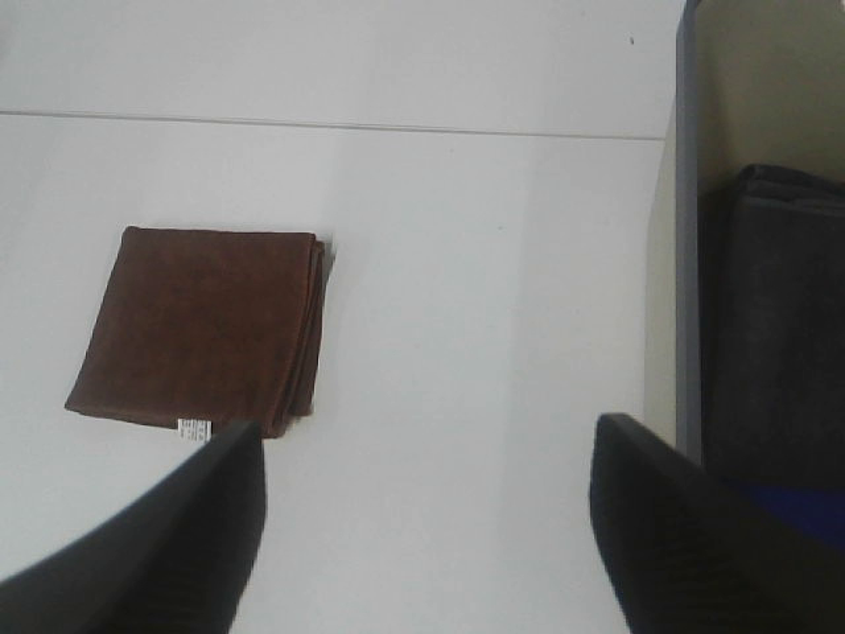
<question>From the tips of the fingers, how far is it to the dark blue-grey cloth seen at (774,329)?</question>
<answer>Around 353mm.</answer>
